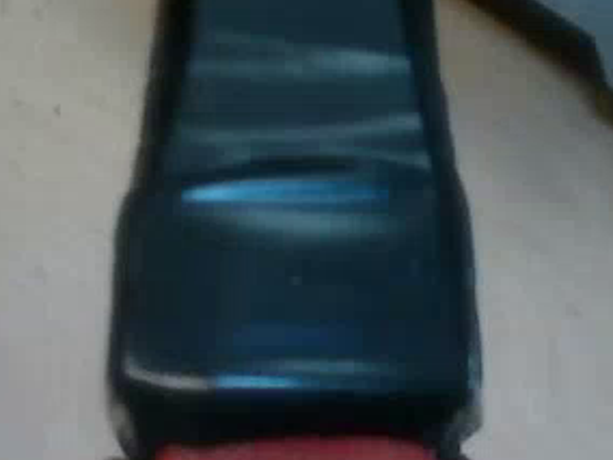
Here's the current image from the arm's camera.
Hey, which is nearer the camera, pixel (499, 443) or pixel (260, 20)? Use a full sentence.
When pixel (499, 443) and pixel (260, 20) are compared by distance to the camera, the closer is pixel (260, 20).
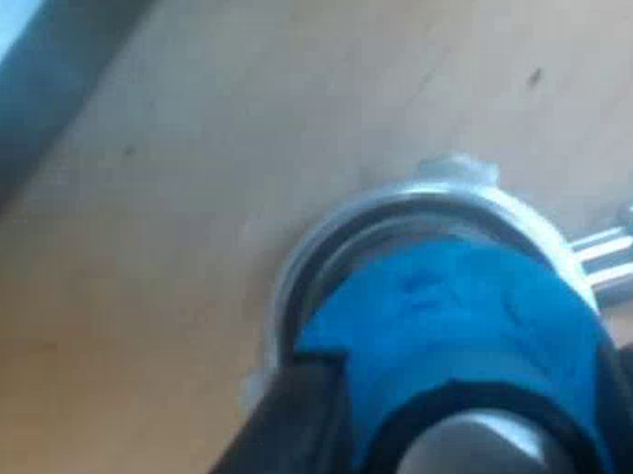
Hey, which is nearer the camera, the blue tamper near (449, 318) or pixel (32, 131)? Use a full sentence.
When the blue tamper near (449, 318) and pixel (32, 131) are compared by distance to the camera, the closer is the blue tamper near (449, 318).
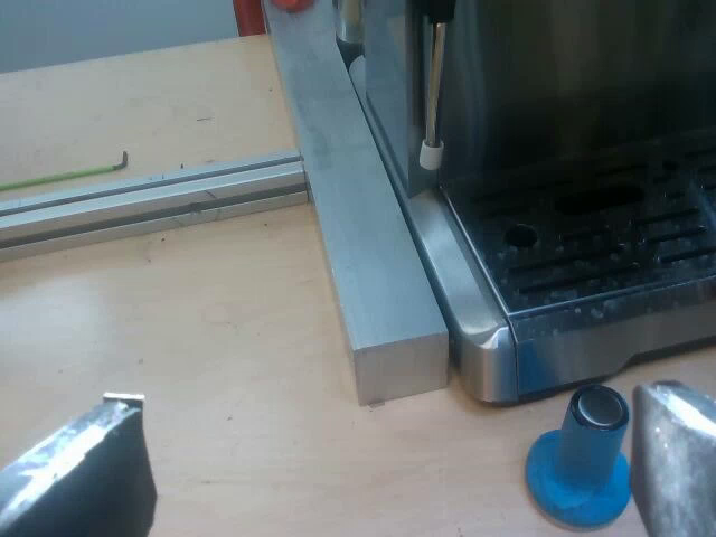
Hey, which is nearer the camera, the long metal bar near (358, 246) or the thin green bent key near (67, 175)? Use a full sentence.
When the long metal bar near (358, 246) and the thin green bent key near (67, 175) are compared by distance to the camera, the closer is the long metal bar.
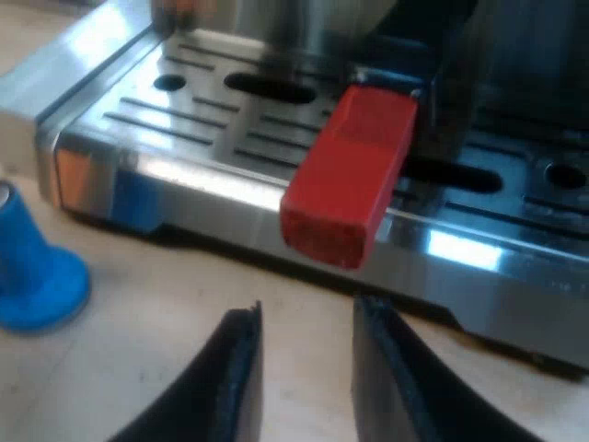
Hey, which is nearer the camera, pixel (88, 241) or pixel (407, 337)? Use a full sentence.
When pixel (88, 241) and pixel (407, 337) are compared by distance to the camera, the closer is pixel (407, 337).
